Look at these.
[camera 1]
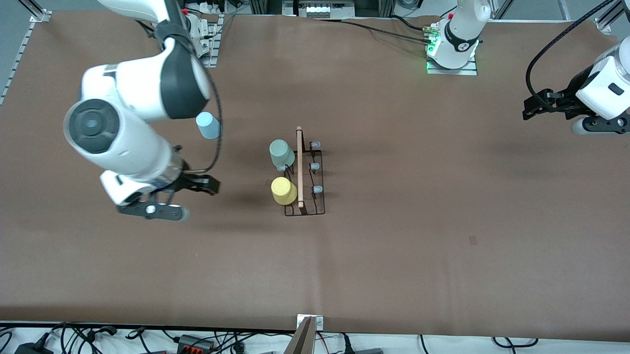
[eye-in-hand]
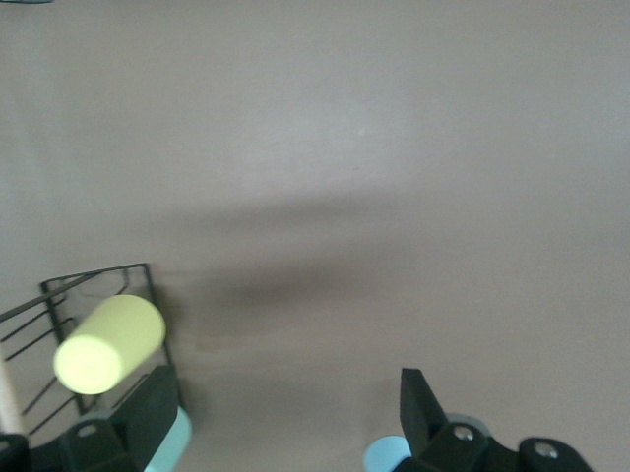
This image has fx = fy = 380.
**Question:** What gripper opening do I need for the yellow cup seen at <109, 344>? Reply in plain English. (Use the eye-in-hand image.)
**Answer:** Somewhere near 6.7 cm.

